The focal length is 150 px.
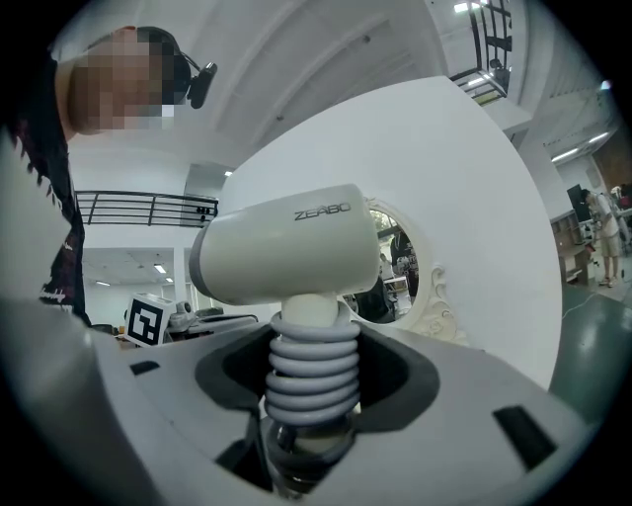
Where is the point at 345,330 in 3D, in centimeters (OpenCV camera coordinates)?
(1.5, 4.2, 7.2)

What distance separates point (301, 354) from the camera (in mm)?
64

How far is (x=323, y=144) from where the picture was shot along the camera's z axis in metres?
0.860

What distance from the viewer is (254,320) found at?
0.216 metres

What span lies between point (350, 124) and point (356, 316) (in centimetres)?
110.3

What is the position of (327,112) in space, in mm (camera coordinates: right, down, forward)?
(84, -1008, 850)

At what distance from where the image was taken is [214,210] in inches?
128.51

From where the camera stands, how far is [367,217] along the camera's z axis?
7.2 centimetres

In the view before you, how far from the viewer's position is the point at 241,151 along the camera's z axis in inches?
155.98

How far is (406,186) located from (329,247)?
661 millimetres

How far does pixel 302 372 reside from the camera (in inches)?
2.39

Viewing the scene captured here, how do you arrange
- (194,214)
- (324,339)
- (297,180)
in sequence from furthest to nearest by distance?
1. (194,214)
2. (297,180)
3. (324,339)

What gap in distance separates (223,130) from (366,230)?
222.97 inches

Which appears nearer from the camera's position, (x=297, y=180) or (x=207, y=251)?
(x=207, y=251)

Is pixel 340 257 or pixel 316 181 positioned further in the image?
pixel 316 181

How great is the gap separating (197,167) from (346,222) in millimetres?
5336

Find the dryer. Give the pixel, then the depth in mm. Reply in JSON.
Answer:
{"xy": [285, 243], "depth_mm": 73}

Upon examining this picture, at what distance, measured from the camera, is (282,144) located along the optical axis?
1208 millimetres
